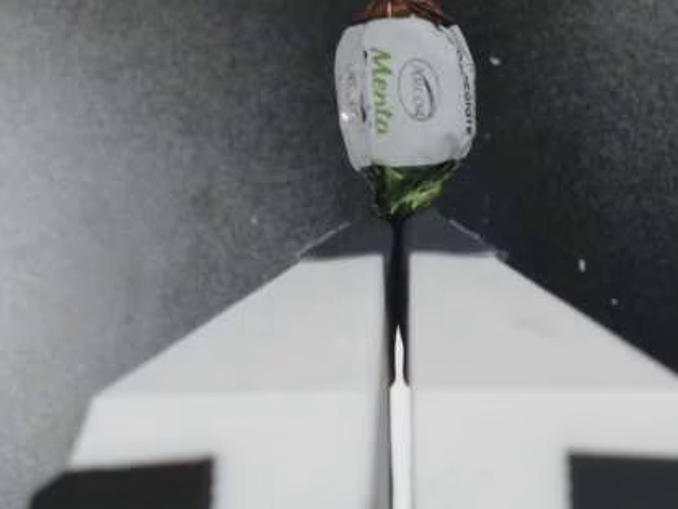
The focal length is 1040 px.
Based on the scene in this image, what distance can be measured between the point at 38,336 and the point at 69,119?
72mm

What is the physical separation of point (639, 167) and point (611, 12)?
5.3cm

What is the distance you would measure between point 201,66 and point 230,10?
0.070 ft

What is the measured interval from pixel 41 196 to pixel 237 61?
0.256 ft

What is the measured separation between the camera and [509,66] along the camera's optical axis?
33.9cm

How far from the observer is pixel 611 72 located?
336mm

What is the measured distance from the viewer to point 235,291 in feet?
1.100

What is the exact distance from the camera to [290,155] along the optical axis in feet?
1.116

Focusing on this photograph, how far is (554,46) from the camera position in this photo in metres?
0.339

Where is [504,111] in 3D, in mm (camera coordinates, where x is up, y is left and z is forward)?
(47, -54, 337)

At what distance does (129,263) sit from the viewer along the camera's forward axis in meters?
0.339

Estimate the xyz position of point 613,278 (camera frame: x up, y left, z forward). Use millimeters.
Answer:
(-8, -87, 326)

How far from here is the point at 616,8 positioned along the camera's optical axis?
339 mm

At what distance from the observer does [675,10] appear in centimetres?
33.8

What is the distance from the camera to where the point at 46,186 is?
34.5cm

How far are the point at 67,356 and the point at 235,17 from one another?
124mm

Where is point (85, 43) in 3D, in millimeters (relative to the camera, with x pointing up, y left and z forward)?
(71, 85, 352)

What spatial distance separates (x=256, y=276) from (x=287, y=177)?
0.034 m
